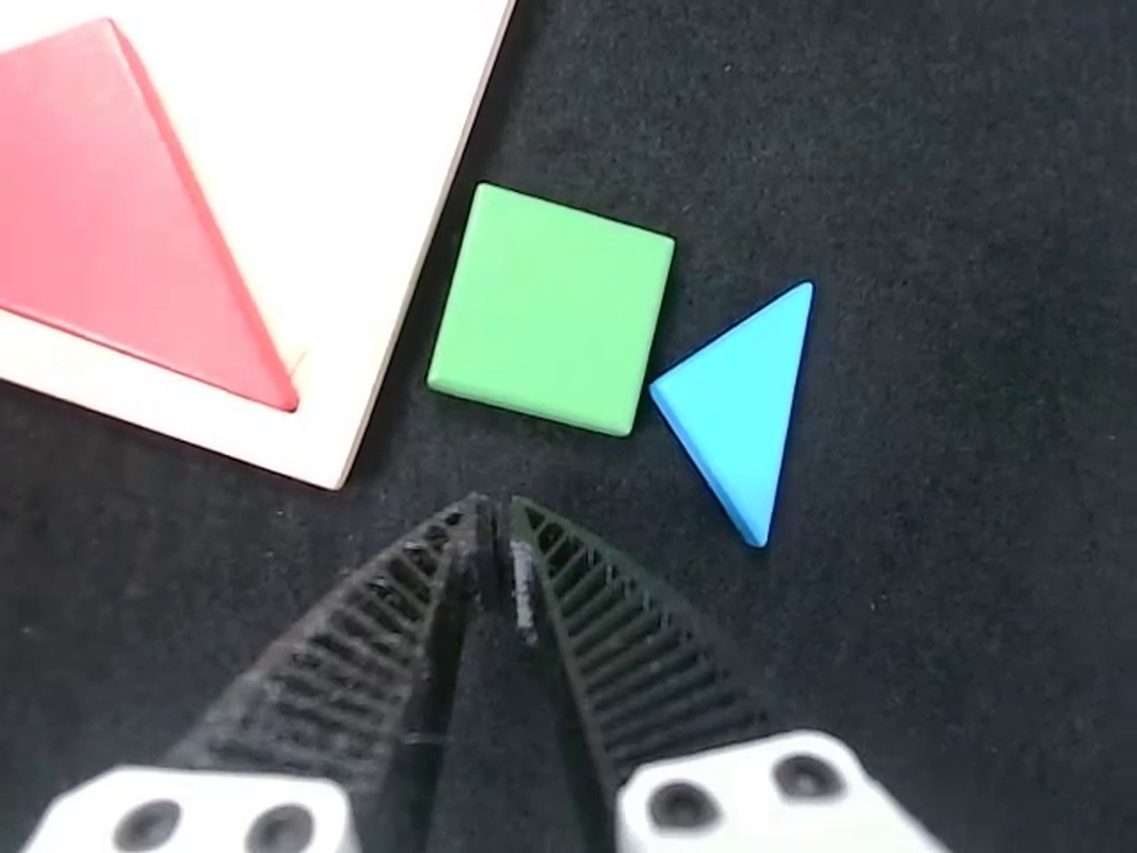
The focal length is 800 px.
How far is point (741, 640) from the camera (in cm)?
15.3
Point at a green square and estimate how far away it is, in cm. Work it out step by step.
Pixel: (558, 285)
Opposite edges: (451, 285), (653, 337)
Apparent size = √((653 − 451)² + (337 − 285)²) = 209 px
Real size ≈ 3.7 cm
Distance = focal length × real size ÷ apparent size = 800 × 3.7 ÷ 209 = 14.2 cm
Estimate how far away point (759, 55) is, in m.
0.158
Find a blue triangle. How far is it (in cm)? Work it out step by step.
Pixel: (723, 398)
Opposite edges: (650, 390), (790, 416)
Apparent size = √((790 − 650)² + (416 − 390)²) = 142 px
Real size ≈ 2.6 cm
Distance = focal length × real size ÷ apparent size = 800 × 2.6 ÷ 142 = 14.6 cm
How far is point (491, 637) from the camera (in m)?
0.146
